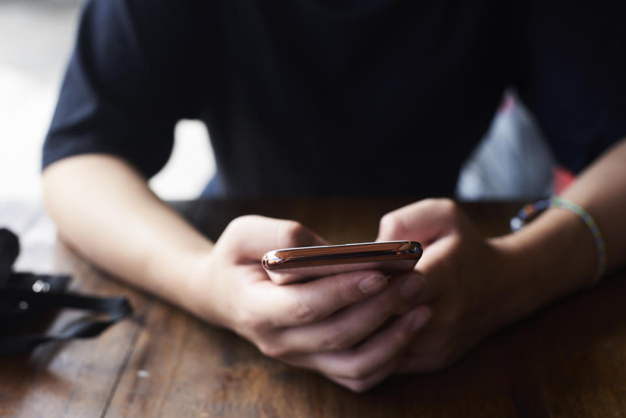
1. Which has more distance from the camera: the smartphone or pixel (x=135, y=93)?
pixel (x=135, y=93)
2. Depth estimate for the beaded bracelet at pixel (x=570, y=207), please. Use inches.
~21.4 inches
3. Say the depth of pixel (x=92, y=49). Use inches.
~23.8 inches
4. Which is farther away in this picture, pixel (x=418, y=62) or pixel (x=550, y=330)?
pixel (x=418, y=62)
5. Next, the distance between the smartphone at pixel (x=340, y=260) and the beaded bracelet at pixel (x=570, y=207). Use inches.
~9.0 inches
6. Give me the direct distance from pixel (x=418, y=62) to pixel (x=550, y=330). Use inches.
~10.3 inches
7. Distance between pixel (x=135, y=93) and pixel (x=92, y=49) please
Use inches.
~1.6 inches
